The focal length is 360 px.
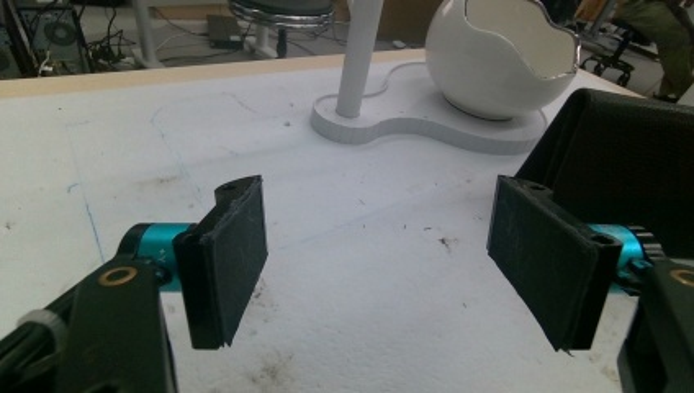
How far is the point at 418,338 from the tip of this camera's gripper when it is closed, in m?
0.087

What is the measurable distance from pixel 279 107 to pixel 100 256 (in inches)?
7.28

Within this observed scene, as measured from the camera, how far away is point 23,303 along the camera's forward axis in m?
0.150

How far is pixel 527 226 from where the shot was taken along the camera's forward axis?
89mm

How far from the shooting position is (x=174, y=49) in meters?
1.819

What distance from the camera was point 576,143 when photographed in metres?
0.211

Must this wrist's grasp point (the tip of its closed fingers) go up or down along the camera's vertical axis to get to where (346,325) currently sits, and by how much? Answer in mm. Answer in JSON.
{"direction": "down", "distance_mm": 54}

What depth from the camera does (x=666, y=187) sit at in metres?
0.217

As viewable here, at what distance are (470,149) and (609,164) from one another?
113 mm

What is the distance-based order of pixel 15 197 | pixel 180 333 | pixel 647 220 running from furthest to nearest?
pixel 647 220, pixel 15 197, pixel 180 333

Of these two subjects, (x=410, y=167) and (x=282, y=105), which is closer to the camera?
(x=410, y=167)

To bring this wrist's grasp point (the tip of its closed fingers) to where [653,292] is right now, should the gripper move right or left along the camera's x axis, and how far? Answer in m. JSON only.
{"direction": "right", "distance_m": 0.047}

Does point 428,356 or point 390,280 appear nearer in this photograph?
point 428,356

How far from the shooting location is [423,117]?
0.313 metres

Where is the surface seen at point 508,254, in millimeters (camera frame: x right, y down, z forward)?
(45, 16, 99)

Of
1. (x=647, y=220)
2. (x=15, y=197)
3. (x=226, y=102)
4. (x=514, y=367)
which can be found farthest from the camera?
(x=226, y=102)

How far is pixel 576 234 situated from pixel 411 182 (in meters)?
0.191

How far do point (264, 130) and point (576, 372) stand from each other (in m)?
0.250

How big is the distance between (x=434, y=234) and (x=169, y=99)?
0.771 feet

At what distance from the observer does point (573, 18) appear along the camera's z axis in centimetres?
360.0

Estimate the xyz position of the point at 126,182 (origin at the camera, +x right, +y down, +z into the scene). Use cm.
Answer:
(-13.3, -0.8, 21.3)

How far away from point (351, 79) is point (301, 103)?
6.7cm

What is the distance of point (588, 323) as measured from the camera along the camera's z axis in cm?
7.2

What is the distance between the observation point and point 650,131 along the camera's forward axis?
20.5 cm

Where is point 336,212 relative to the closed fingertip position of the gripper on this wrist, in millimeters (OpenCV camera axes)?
(-16, 2, 112)

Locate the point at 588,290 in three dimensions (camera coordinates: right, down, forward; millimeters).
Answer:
(48, 19, 70)

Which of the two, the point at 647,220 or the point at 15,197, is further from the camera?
the point at 647,220
